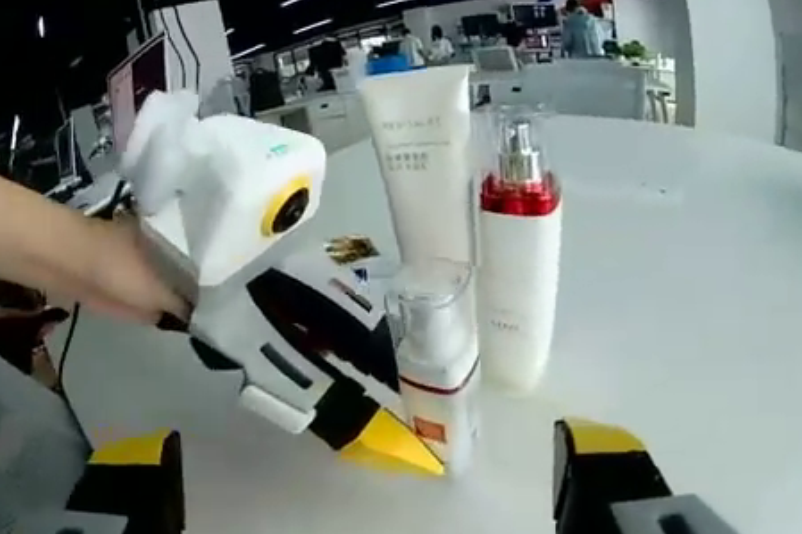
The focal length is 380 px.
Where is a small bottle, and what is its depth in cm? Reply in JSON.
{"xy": [427, 300], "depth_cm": 11.6}
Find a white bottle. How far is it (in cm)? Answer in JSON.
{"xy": [518, 222], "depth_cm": 16.1}
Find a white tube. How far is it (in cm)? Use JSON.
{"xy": [415, 109], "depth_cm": 17.4}
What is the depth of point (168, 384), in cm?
28.1
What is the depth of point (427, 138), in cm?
17.7
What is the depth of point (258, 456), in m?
0.207
